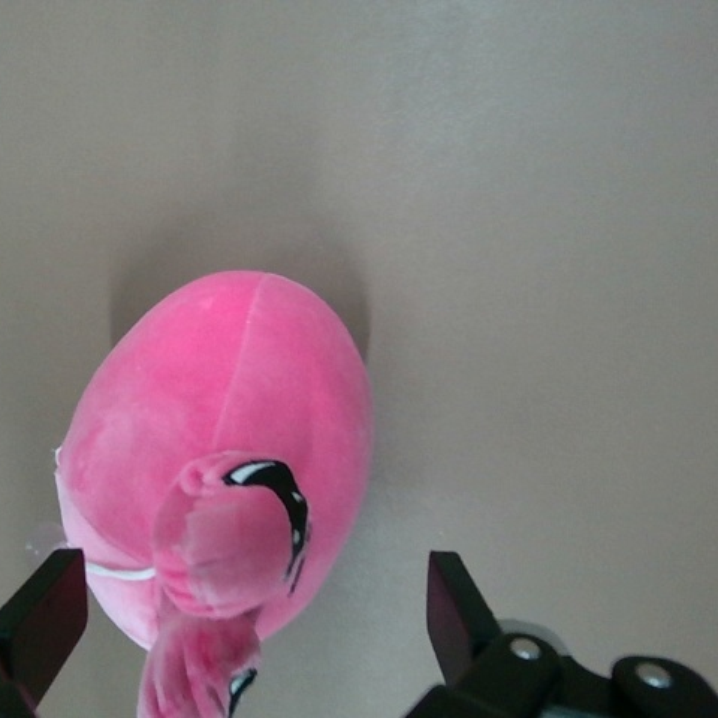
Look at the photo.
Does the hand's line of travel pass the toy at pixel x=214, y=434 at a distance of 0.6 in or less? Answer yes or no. no
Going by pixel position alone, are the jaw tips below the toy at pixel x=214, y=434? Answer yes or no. Yes.
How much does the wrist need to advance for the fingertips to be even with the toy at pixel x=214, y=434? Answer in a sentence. Measured along the approach axis, the fingertips are short of the toy at pixel x=214, y=434 by 6.2 cm.
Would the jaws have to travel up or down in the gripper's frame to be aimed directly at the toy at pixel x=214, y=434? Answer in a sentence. In the tool frame, the vertical direction toward the toy at pixel x=214, y=434 is up.
